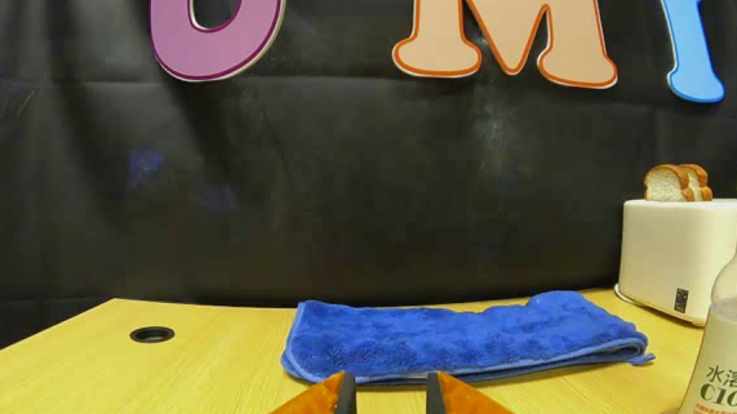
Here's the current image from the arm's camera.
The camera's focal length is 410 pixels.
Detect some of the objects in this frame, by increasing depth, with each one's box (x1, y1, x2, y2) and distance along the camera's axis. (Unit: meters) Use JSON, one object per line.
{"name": "blue towel", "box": [281, 291, 653, 384], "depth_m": 0.342}
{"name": "bread slice", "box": [644, 164, 697, 201], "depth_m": 0.460}

